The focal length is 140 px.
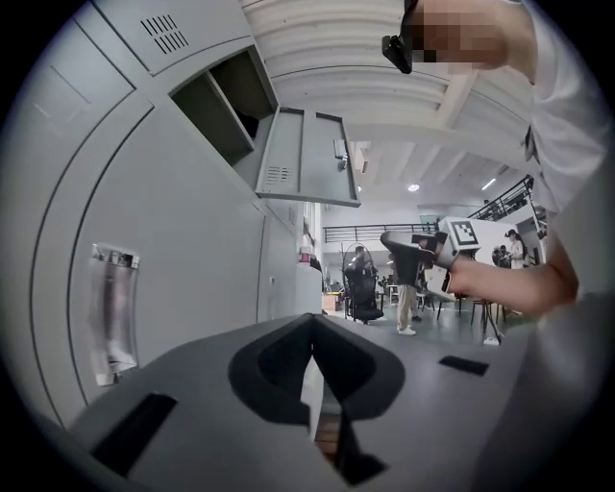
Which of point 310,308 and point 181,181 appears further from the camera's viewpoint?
point 310,308

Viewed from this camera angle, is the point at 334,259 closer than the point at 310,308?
No

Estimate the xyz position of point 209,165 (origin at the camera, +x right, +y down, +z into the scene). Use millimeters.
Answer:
(-143, -112, 167)

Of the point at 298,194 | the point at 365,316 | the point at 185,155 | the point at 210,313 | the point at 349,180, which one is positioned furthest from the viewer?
the point at 365,316

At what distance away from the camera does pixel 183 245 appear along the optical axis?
0.135 metres

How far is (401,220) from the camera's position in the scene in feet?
17.755

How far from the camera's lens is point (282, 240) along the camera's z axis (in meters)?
0.457

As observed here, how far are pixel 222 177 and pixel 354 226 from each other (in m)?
5.572

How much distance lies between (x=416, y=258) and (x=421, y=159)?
551.8 centimetres

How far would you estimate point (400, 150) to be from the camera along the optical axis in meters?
3.718

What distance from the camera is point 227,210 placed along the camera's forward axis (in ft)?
0.695

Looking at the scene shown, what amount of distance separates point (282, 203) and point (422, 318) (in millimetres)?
4128

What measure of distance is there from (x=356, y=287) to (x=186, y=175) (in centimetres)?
231.4

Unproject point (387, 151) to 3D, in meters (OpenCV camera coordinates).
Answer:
(2.512, -3.010, 3.877)

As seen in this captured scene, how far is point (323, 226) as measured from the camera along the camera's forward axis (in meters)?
5.478

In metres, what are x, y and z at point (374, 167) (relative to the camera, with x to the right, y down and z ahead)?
(2.321, -2.771, 4.616)

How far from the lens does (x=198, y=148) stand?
0.472 ft

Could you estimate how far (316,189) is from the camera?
345mm

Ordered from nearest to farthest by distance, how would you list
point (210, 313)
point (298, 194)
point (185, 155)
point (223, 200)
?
point (185, 155)
point (210, 313)
point (223, 200)
point (298, 194)

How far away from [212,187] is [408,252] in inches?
13.73

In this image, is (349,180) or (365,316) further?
(365,316)

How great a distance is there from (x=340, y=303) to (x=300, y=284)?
4.089 metres

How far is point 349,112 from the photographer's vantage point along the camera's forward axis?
117.5 cm
